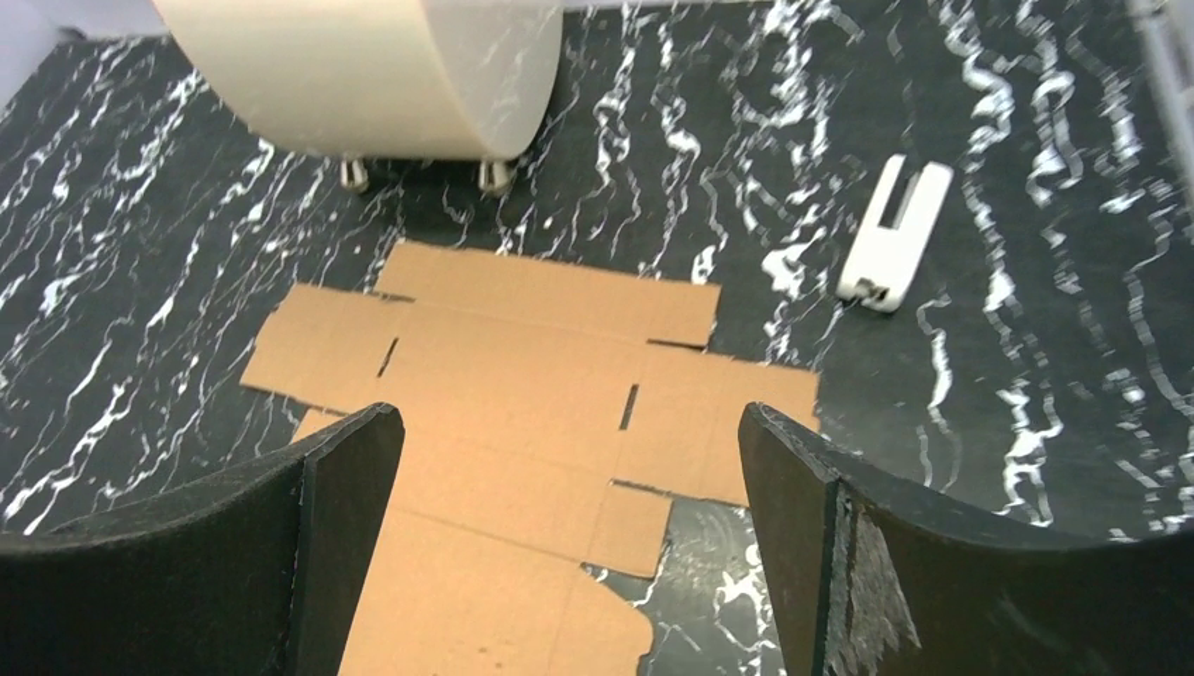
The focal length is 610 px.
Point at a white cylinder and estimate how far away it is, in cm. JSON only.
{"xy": [358, 78], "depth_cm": 34.8}
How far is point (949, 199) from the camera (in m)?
0.399
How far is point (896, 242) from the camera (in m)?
0.359
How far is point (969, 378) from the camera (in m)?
0.343
